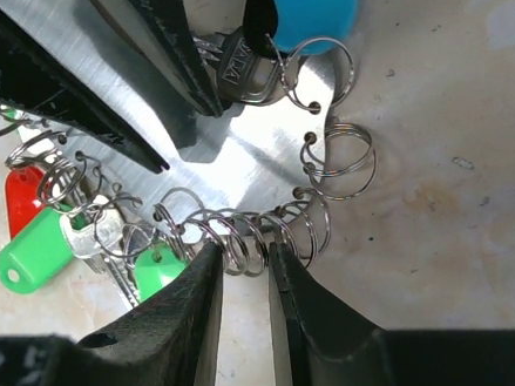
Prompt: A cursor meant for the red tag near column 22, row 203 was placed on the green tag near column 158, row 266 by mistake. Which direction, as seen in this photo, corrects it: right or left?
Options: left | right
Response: left

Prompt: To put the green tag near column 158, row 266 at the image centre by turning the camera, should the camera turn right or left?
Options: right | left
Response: left

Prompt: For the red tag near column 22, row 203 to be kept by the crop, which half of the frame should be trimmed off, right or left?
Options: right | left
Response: right

